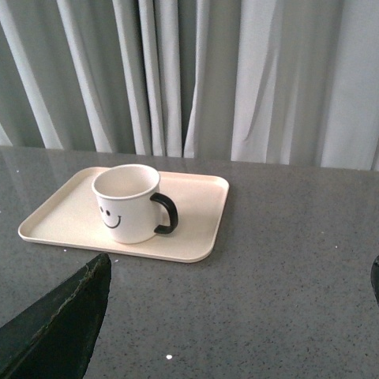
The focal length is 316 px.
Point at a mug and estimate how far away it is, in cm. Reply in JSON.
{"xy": [126, 202], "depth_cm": 41.9}
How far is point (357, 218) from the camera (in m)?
0.513
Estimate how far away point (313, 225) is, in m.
0.499
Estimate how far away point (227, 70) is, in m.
0.607
